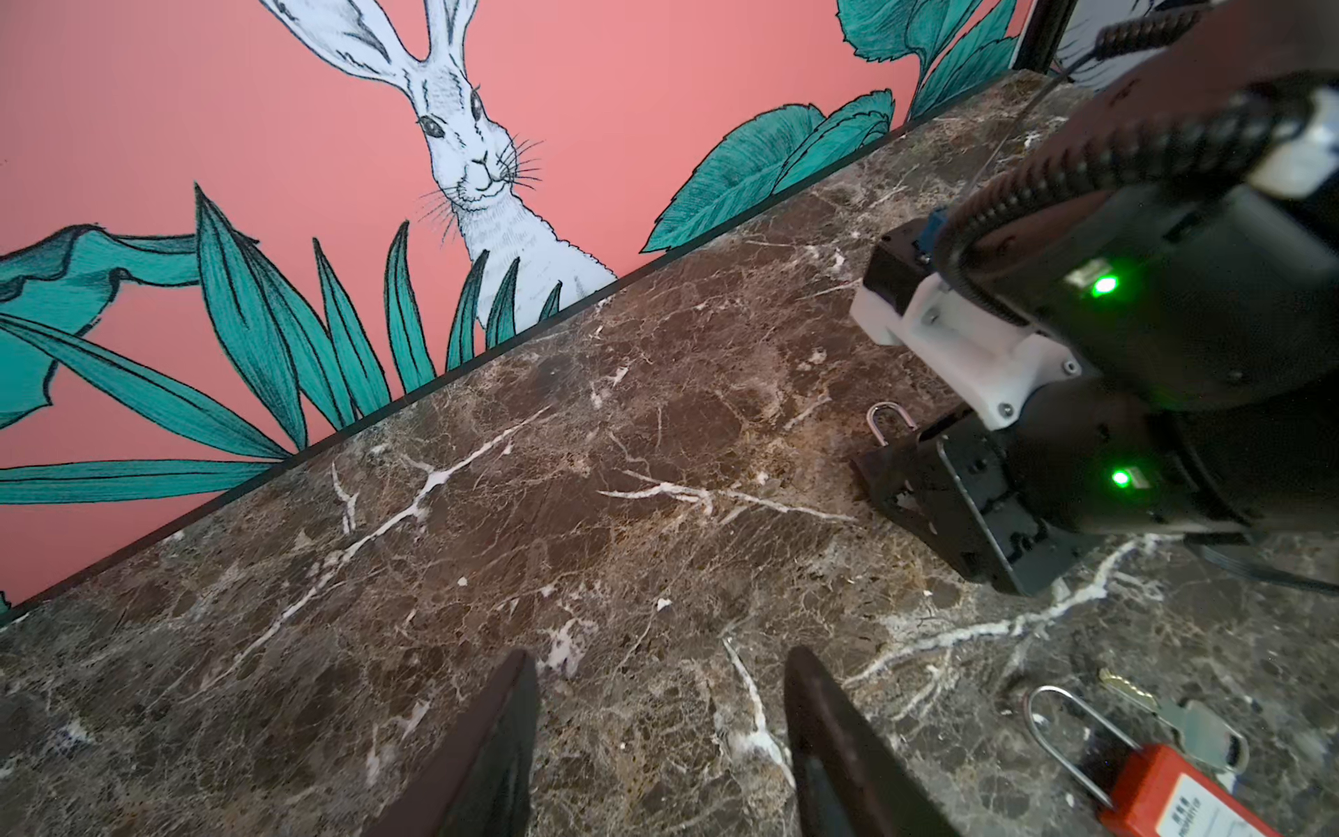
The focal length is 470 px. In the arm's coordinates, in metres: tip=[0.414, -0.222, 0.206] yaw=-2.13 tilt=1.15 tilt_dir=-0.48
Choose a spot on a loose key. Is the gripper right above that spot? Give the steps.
Loose key: pixel (1188, 724)
Going straight down, the gripper lands at: (712, 755)
Offset right in the picture ≈ 0.220 m
Offset up in the picture ≈ 0.006 m
Picture right, in the arm's axes = (cos(yaw), sin(yaw)) = (cos(-2.13), sin(-2.13)) = (-0.531, -0.848)
Picture up, in the arm's axes = (-sin(yaw), cos(yaw)) = (0.848, -0.531)
Move = offset right · picture right + offset up · picture up = 0.220 · (-0.531, -0.848) + 0.006 · (0.848, -0.531) = (-0.112, -0.190) m
Goal = tip + move = (0.414, -0.222) + (-0.112, -0.190) = (0.302, -0.412) m
Length of the move = √((-0.112)² + (-0.190)²) = 0.221 m
Lined up (within 0.02 m)? 0.221 ≥ 0.02, so no
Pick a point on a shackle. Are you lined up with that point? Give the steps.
Shackle: pixel (888, 427)
Going straight down, the gripper lands at: (712, 755)
Offset right in the picture ≈ 0.137 m
Offset up in the picture ≈ 0.171 m
Picture right, in the arm's axes = (cos(yaw), sin(yaw)) = (cos(-2.13), sin(-2.13)) = (-0.531, -0.848)
Picture up, in the arm's axes = (-sin(yaw), cos(yaw)) = (0.848, -0.531)
Move = offset right · picture right + offset up · picture up = 0.137 · (-0.531, -0.848) + 0.171 · (0.848, -0.531) = (0.072, -0.207) m
Goal = tip + move = (0.414, -0.222) + (0.072, -0.207) = (0.486, -0.429) m
Length of the move = √(0.072² + (-0.207)²) = 0.219 m
Lined up (within 0.02 m)? 0.219 ≥ 0.02, so no
